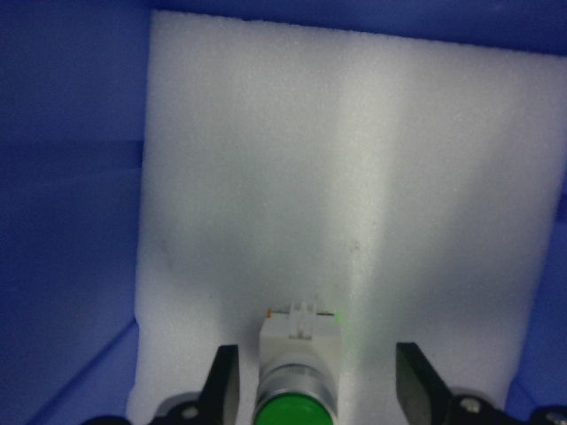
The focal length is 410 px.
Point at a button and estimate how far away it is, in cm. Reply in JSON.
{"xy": [295, 382], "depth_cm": 15.6}
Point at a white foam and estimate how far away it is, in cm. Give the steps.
Pixel: (355, 195)
Endpoints: (141, 217), (546, 243)
Size in the image = sqrt((546 - 141)**2 + (243 - 217)**2) = 406 px
Actual size ~ 19.5 cm
Depth = focal length * actual size / size in the image = 410 * 19.5 / 406 = 19.7 cm
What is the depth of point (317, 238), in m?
0.200
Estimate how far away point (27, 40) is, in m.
0.115
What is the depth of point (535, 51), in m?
0.178
